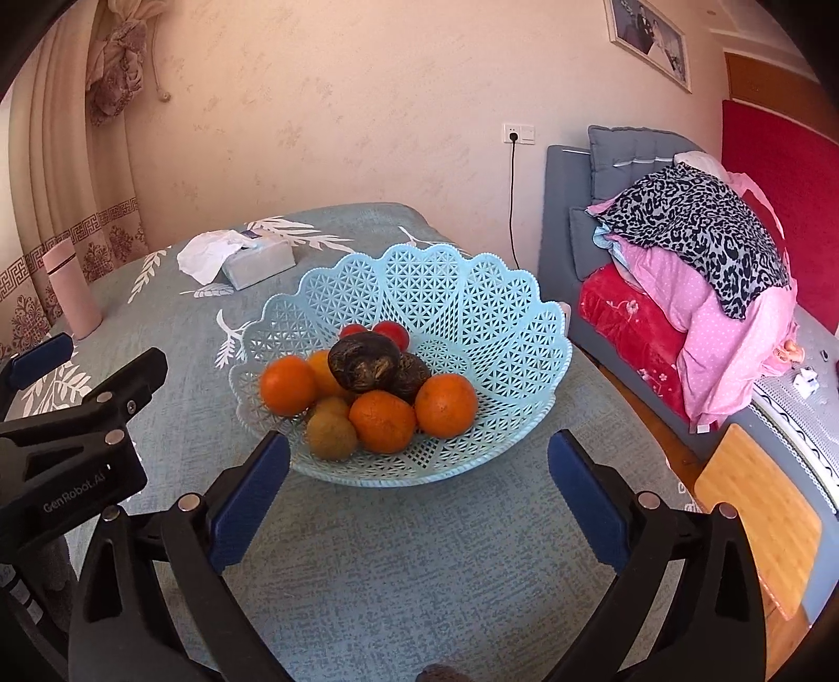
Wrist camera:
Ignore everything else; how wide is the dark fruit at pixel <365, 358> in mm? Number only.
41
Is the breadth of the orange at pixel <447, 401> smaller than 19 millimeters?
No
For the light blue lattice basket at pixel <476, 318> and the orange at pixel <447, 401>, whose distance to the camera is larger?
light blue lattice basket
